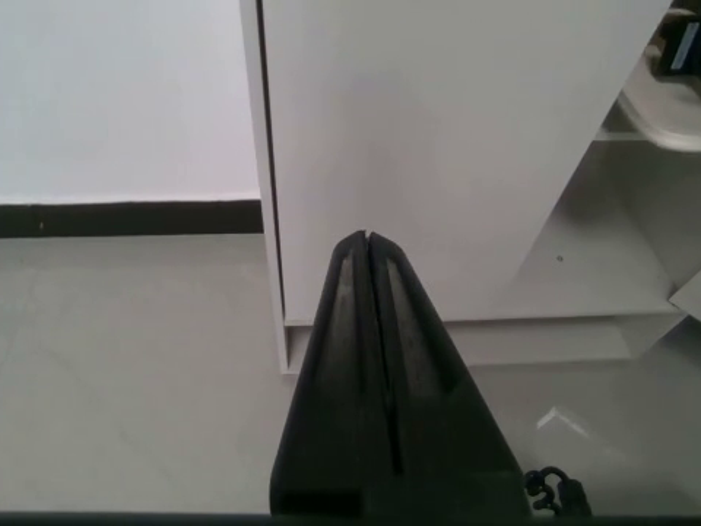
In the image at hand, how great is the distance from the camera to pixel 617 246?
2.295ft

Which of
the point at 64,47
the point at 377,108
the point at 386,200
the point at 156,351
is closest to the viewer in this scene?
the point at 377,108

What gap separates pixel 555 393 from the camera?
2.406 ft

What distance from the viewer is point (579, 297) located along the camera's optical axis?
2.133ft

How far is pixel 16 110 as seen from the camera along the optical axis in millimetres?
630

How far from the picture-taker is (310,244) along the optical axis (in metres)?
0.469

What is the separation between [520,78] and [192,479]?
1.932 ft

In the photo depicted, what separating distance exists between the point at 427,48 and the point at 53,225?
0.712m

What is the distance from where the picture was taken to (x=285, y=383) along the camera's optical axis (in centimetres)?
69.1

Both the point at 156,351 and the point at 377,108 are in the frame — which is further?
the point at 156,351

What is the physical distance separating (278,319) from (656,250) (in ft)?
1.812

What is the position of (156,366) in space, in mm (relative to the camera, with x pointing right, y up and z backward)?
(-289, -153, -687)

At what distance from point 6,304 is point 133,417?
0.969 feet

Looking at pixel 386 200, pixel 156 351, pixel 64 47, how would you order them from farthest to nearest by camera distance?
1. pixel 156 351
2. pixel 64 47
3. pixel 386 200

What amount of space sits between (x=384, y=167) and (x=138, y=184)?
0.501m

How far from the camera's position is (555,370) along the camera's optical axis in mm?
756

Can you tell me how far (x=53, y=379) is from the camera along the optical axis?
66.1cm

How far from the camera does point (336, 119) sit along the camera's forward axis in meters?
0.363

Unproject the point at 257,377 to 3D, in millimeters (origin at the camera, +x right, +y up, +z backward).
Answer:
(-139, -169, -692)

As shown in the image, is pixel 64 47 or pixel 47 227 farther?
pixel 47 227

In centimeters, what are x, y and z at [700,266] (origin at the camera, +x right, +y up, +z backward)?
(44.6, -0.5, -62.3)

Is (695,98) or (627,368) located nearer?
(695,98)

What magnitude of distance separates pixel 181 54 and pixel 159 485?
0.556 metres
